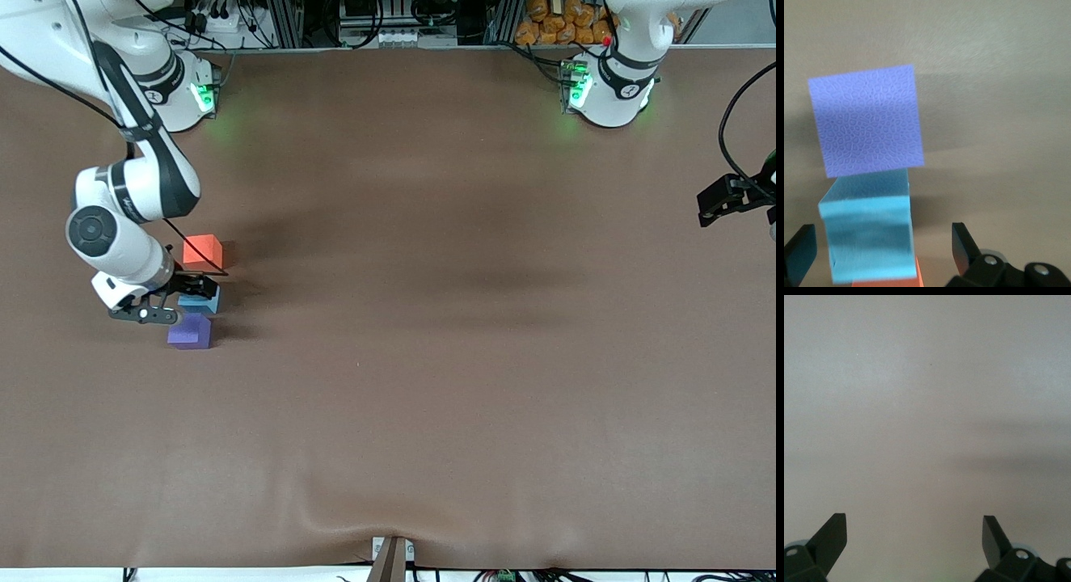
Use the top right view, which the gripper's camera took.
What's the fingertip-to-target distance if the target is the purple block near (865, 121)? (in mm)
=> 80 mm
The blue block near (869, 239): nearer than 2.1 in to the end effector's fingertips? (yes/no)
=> yes
